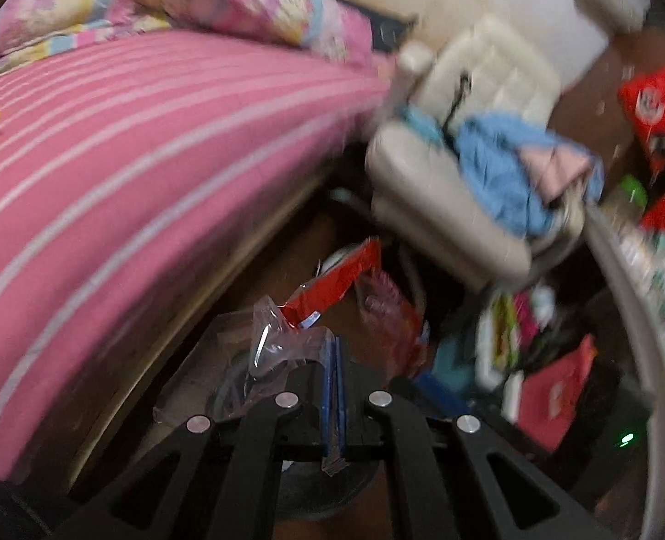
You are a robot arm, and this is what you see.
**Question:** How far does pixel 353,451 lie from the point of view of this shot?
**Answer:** About 6.5 centimetres.

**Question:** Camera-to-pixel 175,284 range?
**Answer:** About 30.0 centimetres.

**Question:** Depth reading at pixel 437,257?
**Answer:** About 63.7 centimetres.

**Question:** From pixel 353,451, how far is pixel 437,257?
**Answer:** About 62.6 centimetres.

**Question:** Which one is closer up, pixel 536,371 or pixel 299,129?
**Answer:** Pixel 299,129.

